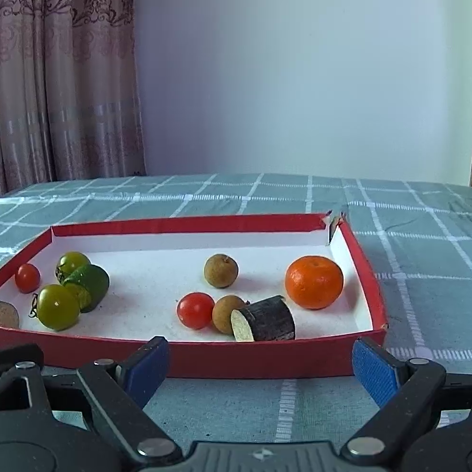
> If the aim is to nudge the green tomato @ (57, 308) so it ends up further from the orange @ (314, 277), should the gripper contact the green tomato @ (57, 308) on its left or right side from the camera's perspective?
right
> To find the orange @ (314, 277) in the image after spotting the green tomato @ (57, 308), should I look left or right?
right
